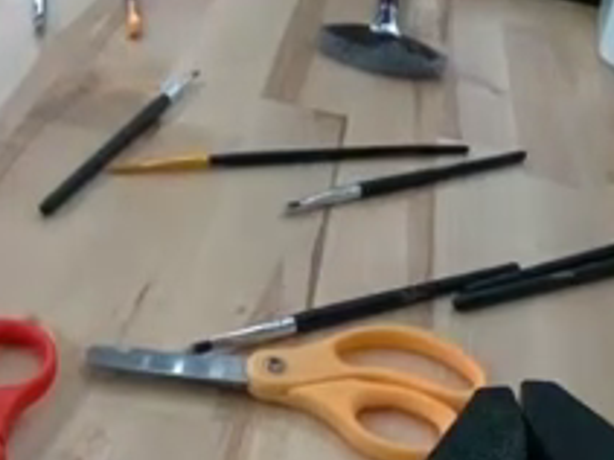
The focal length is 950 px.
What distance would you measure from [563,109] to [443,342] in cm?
25.0

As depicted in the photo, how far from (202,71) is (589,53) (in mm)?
271

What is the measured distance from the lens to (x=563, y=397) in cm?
9.8

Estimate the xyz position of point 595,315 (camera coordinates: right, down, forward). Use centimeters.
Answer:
(11.3, 3.3, 35.6)

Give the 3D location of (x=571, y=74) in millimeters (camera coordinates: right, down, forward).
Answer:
(164, -96, 569)

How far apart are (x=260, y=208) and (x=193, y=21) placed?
185 mm

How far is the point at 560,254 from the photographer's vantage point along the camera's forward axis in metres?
0.389

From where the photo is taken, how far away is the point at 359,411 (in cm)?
29.0

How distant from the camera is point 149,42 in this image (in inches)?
19.55

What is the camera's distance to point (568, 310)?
0.357m

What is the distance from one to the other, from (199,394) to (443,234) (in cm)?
14.1

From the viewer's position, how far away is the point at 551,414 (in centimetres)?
9.2

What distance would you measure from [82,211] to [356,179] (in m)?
0.118

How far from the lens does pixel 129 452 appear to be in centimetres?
26.6

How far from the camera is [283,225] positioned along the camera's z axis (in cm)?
37.5

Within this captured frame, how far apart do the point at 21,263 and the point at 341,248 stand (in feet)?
0.378

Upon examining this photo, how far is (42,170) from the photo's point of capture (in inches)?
14.91

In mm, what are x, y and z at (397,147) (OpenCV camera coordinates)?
(43, -39, 440)
